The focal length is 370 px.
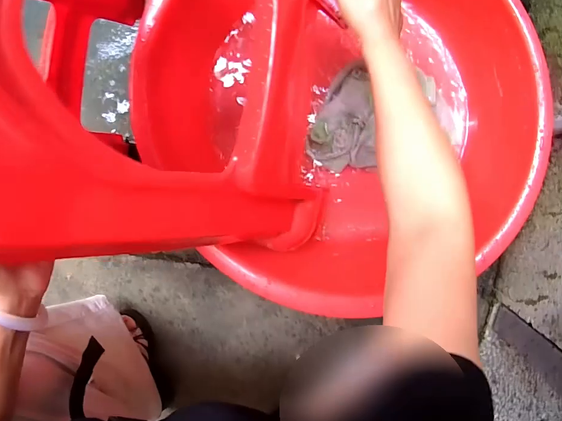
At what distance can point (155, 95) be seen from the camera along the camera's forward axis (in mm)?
484

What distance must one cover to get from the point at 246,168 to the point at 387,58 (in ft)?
0.586

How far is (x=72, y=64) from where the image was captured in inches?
19.47

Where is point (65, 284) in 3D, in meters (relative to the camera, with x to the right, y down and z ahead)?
(-0.450, 0.164, 0.678)

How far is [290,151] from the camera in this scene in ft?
1.249

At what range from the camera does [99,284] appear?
67.6 cm

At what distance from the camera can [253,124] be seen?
12.74 inches

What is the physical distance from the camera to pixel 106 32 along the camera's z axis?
26.38 inches

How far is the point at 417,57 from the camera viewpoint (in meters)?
0.597

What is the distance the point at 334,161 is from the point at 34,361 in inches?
20.83

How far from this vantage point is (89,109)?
67.3cm

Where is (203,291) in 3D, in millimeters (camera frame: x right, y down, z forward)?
(-139, 148, 655)

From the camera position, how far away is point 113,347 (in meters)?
0.532

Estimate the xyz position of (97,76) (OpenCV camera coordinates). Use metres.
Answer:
(-0.370, -0.284, 0.664)
